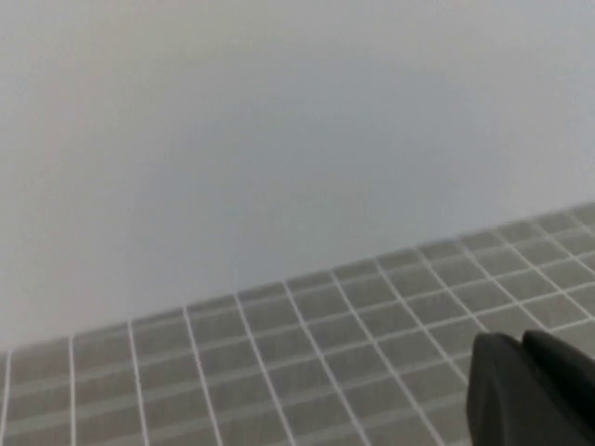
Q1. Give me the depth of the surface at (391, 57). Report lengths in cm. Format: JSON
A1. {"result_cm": 47.8}

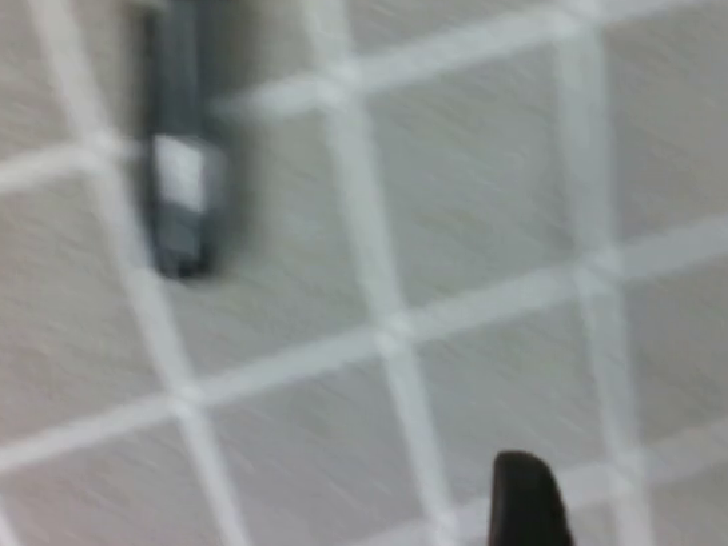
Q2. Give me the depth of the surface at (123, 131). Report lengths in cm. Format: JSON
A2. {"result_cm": 13.4}

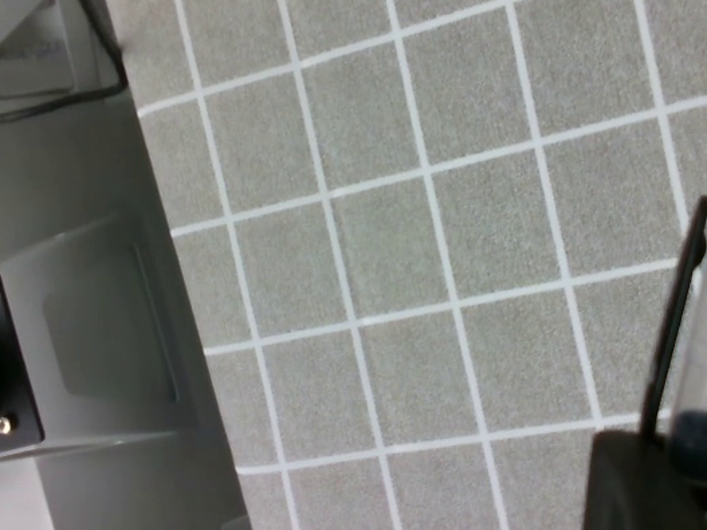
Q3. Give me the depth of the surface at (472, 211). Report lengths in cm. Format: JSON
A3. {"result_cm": 28.3}

